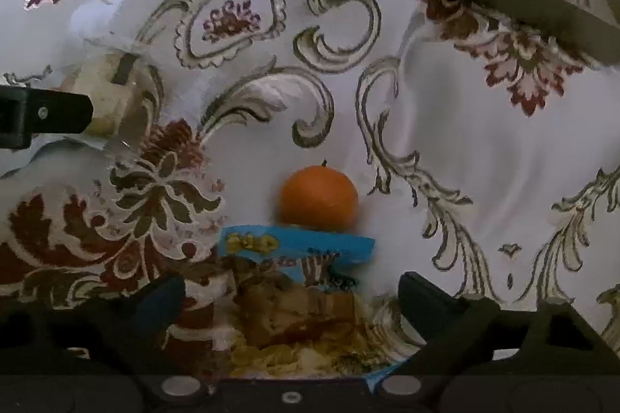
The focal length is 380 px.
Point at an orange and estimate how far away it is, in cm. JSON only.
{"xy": [318, 196], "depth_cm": 17.3}
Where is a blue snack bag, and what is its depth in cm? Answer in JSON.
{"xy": [296, 285], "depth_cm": 15.3}
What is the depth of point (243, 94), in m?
0.197
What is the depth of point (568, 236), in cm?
16.9
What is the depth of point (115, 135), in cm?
18.9
